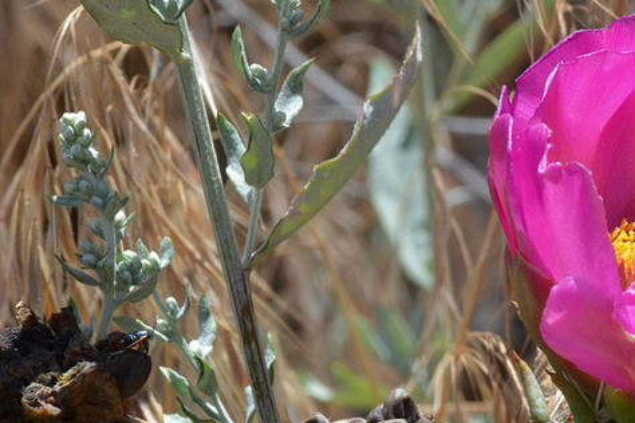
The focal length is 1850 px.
**Question:** Guess how far the slender plant stem at (225, 238) is from the lens. In mm, please. Roughly is fine. Spell it out.
**Answer:** Two hundred forty-three millimetres.

**Question:** Actual length of the green leaf at (350, 154), please. In mm, please. Roughly is fine. Spell it out.
**Answer:** Thirty-six millimetres.

**Question:** what is distance of the green leaf at (350, 154) to the camera
In mm, please. Roughly is fine. Spell it out.
**Answer:** Two hundred thirty-five millimetres.

